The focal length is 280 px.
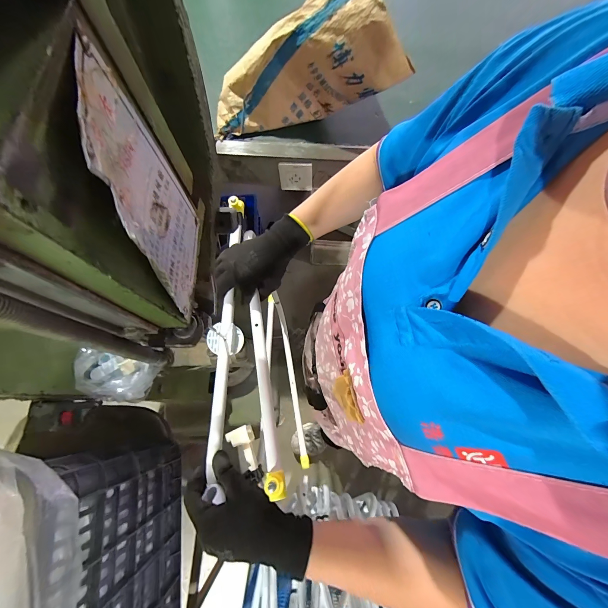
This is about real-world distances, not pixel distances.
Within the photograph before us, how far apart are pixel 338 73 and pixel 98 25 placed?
69.7 cm

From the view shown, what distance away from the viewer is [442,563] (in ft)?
0.898

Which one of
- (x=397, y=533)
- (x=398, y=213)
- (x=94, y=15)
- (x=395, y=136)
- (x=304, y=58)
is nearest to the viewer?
(x=94, y=15)

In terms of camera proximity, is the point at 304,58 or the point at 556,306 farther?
the point at 304,58

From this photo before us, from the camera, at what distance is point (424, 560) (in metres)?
0.275

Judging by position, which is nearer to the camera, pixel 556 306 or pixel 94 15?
pixel 94 15

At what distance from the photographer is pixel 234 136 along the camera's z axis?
745 millimetres

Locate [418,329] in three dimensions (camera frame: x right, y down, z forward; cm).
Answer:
(8.0, 1.8, 19.6)

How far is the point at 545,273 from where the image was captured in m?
0.153

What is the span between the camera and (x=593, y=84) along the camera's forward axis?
0.131 metres

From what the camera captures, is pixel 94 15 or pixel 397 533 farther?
pixel 397 533

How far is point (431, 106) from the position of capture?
293 mm

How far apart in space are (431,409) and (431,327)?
2.12 inches

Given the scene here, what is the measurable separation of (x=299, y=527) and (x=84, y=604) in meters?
0.313

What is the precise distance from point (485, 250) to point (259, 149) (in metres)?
0.708

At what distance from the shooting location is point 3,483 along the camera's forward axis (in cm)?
29.3

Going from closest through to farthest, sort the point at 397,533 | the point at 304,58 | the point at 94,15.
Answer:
the point at 94,15, the point at 397,533, the point at 304,58

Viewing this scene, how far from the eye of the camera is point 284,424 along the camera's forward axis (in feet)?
4.303

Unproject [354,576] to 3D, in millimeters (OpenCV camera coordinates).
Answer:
(49, 266, 273)

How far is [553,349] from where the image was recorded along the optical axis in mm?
150

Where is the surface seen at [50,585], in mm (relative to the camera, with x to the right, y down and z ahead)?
(-279, 310, 307)

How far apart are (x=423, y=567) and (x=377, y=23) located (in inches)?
34.38

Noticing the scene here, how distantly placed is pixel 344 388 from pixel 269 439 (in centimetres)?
13.1
